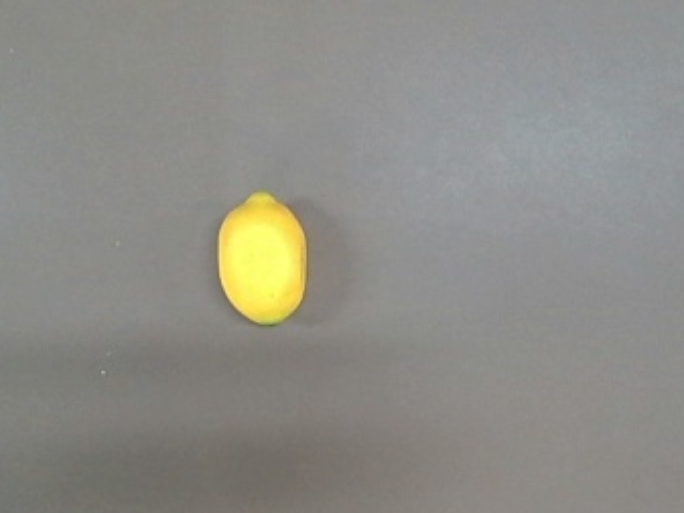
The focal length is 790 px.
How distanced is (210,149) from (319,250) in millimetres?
108

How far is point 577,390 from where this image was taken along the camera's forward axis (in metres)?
0.57

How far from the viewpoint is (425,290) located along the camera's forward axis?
1.890ft

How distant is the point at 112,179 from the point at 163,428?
0.620 feet

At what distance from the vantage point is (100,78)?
58.8 centimetres

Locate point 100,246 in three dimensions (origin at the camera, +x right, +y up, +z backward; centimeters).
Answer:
(-17.7, 0.7, -59.4)

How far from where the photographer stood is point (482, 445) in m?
0.58

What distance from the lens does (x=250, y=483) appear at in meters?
0.59

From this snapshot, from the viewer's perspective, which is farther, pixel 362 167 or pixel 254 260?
pixel 362 167

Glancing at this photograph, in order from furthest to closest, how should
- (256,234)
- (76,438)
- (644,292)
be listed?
(76,438)
(644,292)
(256,234)

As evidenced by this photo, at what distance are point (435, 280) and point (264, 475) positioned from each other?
0.644 feet

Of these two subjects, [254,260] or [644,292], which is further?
[644,292]

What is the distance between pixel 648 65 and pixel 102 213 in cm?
40.9

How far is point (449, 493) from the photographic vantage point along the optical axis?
58.2 centimetres

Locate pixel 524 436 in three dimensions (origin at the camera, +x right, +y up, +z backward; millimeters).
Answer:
(137, -136, -575)

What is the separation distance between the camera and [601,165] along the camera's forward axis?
561 millimetres

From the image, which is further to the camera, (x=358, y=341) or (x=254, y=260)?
(x=358, y=341)

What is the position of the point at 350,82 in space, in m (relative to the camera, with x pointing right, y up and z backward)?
(0.007, 0.124, -0.573)

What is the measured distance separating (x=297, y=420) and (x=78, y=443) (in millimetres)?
168

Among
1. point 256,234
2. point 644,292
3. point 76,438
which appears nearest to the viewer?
point 256,234

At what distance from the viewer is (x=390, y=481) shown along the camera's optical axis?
0.58 metres

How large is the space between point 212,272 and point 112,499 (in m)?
0.19

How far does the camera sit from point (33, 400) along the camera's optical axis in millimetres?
604
